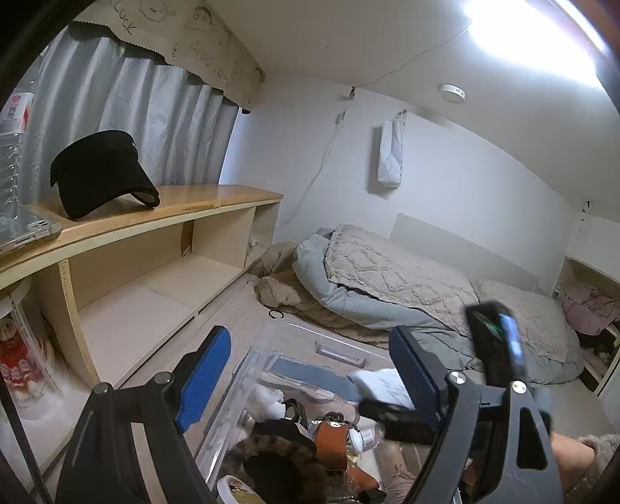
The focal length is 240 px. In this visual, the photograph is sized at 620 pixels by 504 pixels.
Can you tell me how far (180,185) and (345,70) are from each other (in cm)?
84.6

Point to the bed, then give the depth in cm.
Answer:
[407, 287], 77.2 cm

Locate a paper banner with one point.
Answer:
(186, 47)

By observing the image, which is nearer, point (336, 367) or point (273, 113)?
point (336, 367)

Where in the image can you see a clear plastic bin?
(248, 388)

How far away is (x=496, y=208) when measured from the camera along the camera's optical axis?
97.8 centimetres

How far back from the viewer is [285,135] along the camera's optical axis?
1.045 meters

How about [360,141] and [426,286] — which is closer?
[426,286]

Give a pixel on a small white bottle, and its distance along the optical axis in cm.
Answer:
(360,436), 31.3 cm

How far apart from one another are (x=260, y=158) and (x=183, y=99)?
0.548 m

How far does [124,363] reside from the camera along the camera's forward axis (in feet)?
1.092

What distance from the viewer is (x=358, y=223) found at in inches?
44.54

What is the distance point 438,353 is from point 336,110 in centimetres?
113.5

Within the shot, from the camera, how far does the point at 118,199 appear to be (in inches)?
12.53

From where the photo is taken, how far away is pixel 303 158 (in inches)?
42.23

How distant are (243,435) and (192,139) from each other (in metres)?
0.904

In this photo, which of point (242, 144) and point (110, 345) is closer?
point (110, 345)

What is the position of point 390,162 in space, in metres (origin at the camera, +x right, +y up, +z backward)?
(0.359, 0.450, -0.923)

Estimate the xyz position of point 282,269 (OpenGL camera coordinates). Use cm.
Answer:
(-9.1, -1.3, -84.7)

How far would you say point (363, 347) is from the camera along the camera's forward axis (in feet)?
2.364

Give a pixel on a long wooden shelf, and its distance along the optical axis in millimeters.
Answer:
[155,279], 640 millimeters

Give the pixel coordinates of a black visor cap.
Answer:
[97,171]

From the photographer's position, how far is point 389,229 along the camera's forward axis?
1.117 meters
